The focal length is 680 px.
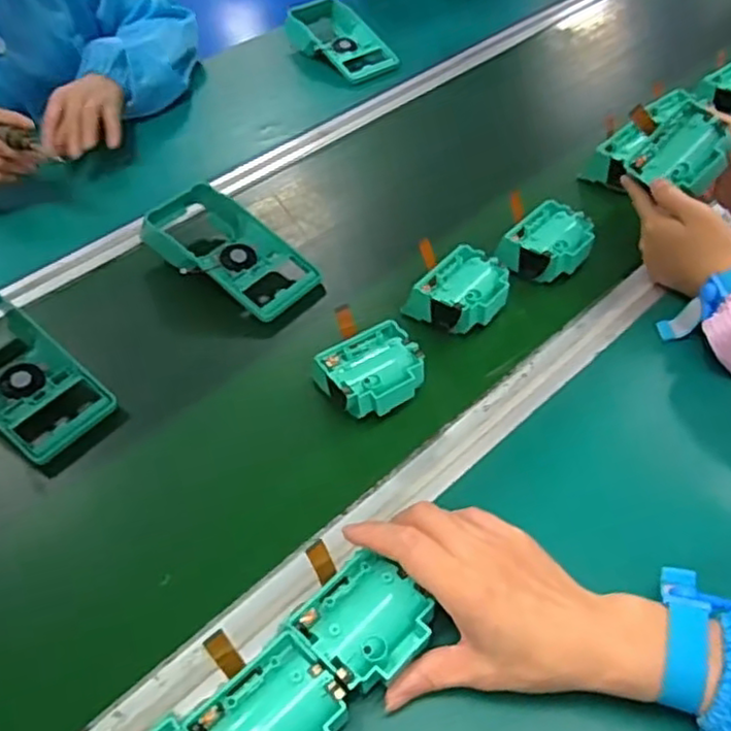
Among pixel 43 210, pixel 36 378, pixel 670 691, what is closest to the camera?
pixel 670 691

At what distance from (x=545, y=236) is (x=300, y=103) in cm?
44.1

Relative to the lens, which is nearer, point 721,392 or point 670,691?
point 670,691

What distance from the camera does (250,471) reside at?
1.760ft

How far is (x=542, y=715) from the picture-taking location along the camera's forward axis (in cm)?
37.7

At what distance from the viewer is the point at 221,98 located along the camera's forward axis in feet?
3.162

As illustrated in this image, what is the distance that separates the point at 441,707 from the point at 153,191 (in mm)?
644

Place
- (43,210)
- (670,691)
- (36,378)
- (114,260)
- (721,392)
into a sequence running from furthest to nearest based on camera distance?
1. (43,210)
2. (114,260)
3. (36,378)
4. (721,392)
5. (670,691)

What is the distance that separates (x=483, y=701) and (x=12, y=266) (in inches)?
24.97

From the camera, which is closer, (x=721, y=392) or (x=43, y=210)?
(x=721, y=392)

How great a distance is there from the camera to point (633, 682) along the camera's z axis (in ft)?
1.155

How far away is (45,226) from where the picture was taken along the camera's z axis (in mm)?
780

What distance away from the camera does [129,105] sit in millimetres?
895

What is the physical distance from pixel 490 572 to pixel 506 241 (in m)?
0.357

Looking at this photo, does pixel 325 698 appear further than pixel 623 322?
No

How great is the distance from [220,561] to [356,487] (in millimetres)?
118

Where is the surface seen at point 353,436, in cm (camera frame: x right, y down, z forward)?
(-1.0, 5.8, 55.7)

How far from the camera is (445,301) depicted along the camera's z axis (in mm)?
581

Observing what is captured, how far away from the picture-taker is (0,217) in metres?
0.795

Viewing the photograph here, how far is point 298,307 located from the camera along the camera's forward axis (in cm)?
65.4

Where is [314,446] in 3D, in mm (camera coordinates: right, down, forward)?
(-41, 66, 551)

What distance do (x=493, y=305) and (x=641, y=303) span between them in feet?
0.442

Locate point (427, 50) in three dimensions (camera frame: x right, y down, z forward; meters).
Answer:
(0.107, -0.541, 1.192)
